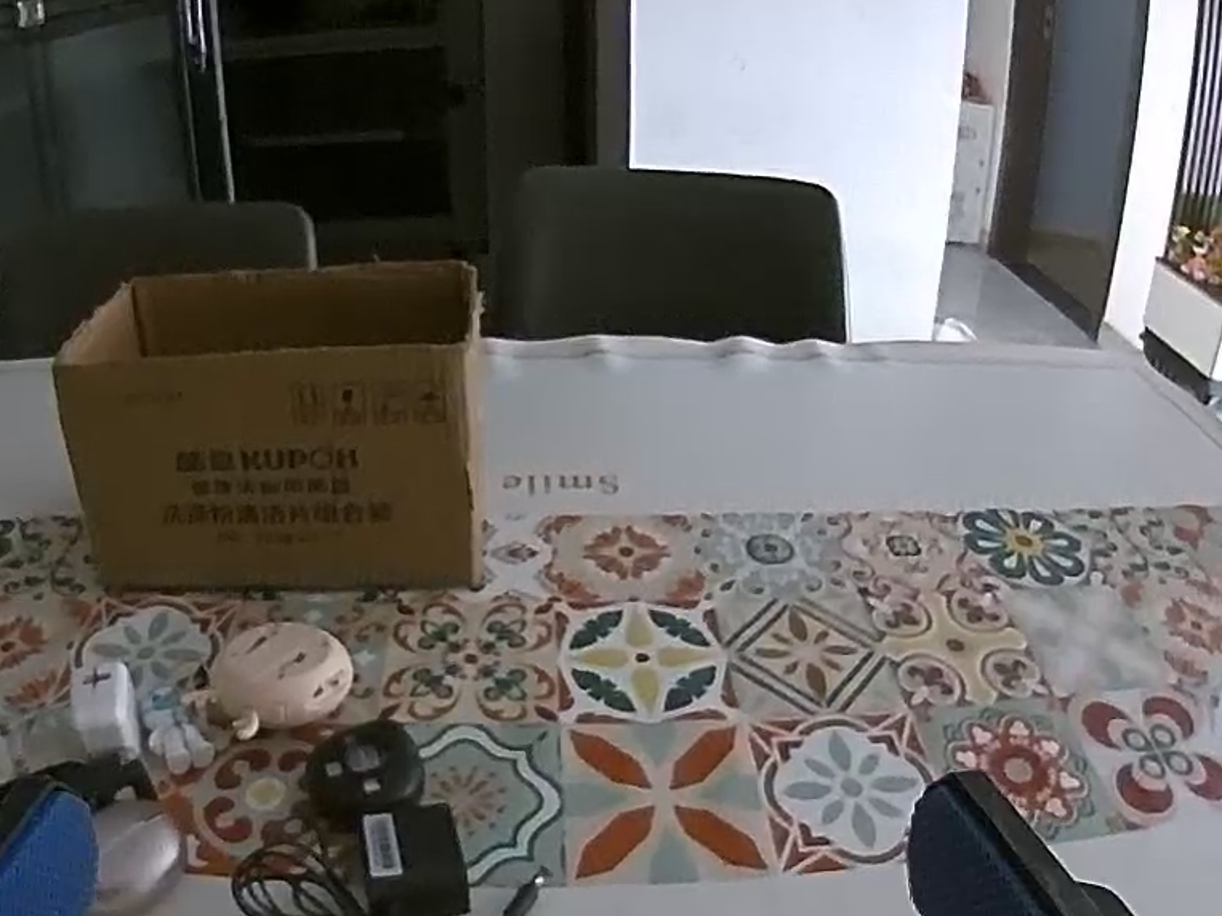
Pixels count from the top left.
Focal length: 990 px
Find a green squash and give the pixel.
Green squash not visible

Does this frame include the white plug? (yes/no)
Yes

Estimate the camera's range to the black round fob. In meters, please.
0.424 metres

